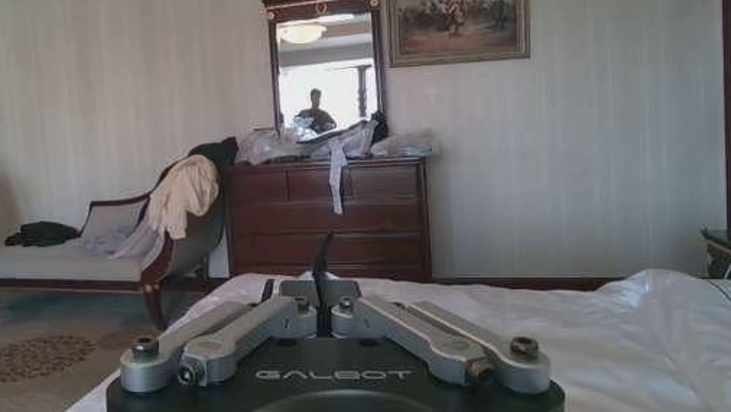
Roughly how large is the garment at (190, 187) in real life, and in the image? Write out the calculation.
True size ≈ 47.7 cm
Endpoints: (158, 230), (210, 161)
Size in the image = sqrt((210 - 158)^2 + (230 - 161)^2) = 86 px
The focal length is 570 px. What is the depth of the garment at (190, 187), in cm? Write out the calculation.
Distance from the camera = focal length * true size / size in the image = 570 * 47.7 / 86 = 316.2 cm
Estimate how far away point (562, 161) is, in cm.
328.5
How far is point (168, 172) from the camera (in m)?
3.221
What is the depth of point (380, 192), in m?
3.089
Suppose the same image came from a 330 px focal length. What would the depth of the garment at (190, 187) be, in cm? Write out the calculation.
Distance from the camera = focal length * true size / size in the image = 330 * 47.7 / 86 = 183.0 cm
